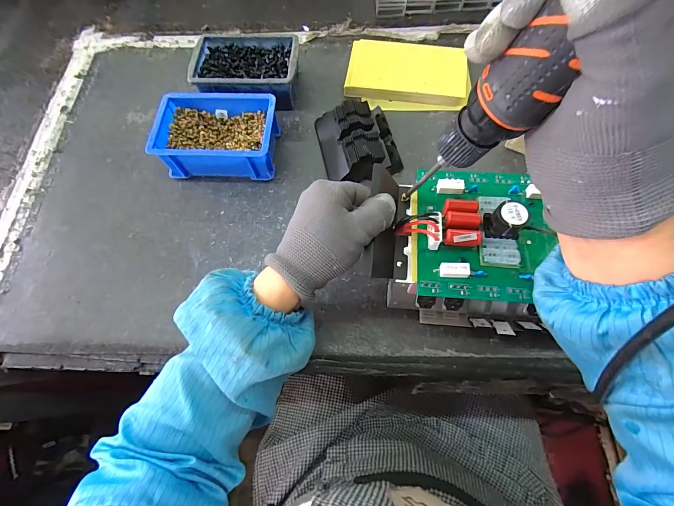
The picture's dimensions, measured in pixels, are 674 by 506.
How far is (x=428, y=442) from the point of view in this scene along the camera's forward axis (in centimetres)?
46.4

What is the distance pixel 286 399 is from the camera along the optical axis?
19.66 inches

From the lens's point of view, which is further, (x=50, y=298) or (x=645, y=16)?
(x=50, y=298)

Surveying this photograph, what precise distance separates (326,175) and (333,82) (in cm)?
17.7

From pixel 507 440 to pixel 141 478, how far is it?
18.71 inches

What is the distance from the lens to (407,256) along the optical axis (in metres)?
0.290

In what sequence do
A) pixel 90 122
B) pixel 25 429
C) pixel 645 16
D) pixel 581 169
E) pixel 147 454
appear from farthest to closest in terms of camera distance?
pixel 25 429
pixel 90 122
pixel 147 454
pixel 581 169
pixel 645 16

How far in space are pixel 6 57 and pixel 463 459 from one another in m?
0.944

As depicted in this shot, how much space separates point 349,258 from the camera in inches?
10.16

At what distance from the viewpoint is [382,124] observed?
0.451m

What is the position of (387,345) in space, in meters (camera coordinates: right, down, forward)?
(0.053, 0.096, 0.344)

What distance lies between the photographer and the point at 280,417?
1.596ft

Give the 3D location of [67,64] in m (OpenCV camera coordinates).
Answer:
(-0.440, -0.308, 0.540)

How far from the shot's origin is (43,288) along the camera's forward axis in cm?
37.7

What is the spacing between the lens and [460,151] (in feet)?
0.694

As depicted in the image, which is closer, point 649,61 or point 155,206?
point 649,61

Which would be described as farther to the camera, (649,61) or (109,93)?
(109,93)

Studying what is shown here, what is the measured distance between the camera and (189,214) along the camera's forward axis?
1.354 feet

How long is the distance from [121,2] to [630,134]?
0.805 metres

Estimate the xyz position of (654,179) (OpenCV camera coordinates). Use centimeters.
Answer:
(13.6, -3.1, 14.1)

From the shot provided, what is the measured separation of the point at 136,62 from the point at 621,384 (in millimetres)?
707

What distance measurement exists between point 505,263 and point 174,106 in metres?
0.437

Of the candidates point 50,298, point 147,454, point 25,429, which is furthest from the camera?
point 25,429
